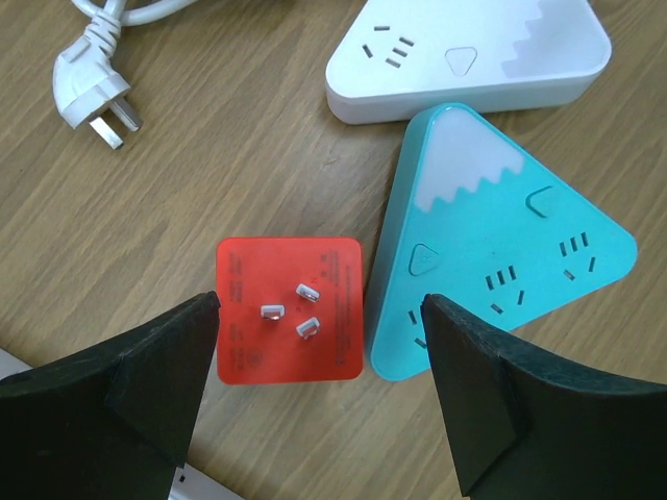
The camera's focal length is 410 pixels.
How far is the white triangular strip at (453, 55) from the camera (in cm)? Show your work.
Real size: about 13.3 cm
Edge pixels: (327, 64), (611, 44)
Size in the image = sqrt((611 - 327)^2 + (64 - 44)^2) = 285 px
Distance from the camera = focal length * real size / size in the image = 410 * 13.3 / 285 = 19.1 cm
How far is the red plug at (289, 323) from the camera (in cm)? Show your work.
Real size: about 5.9 cm
Edge pixels: (288, 238), (290, 382)
Size in the image = sqrt((290 - 288)^2 + (382 - 238)^2) = 144 px
Distance from the camera = focal length * real size / size in the image = 410 * 5.9 / 144 = 16.8 cm
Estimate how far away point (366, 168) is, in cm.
23.0
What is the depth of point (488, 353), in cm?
9.0
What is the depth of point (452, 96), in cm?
19.8
